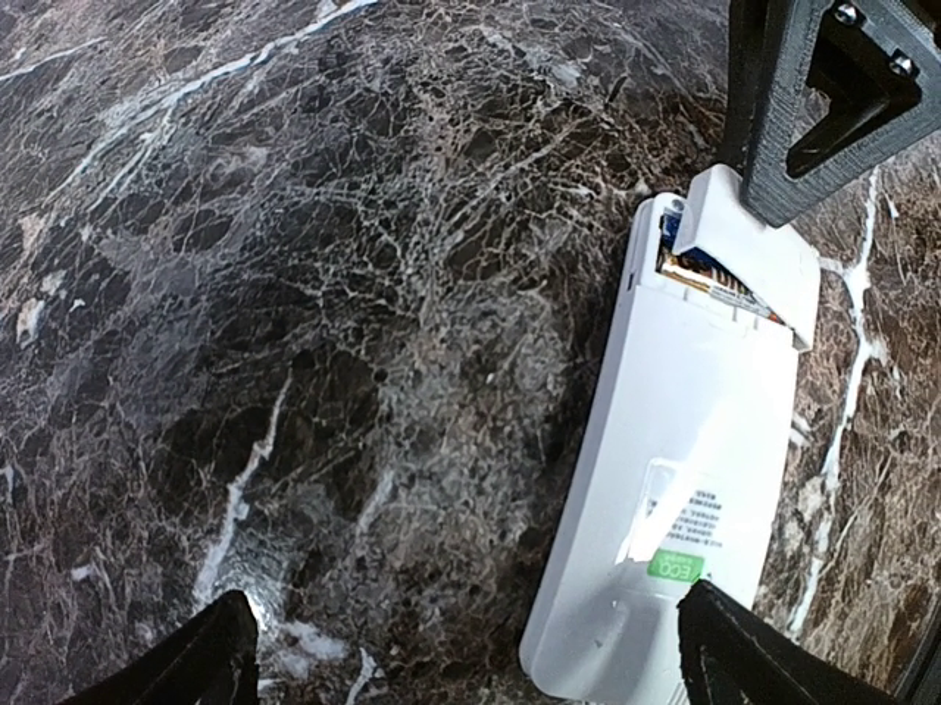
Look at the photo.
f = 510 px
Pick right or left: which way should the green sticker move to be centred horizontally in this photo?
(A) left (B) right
(A)
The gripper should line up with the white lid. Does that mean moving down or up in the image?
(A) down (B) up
(B)
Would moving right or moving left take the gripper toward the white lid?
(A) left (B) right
(B)
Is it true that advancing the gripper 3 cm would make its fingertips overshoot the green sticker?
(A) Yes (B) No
(A)
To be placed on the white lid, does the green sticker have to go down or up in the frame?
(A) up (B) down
(A)
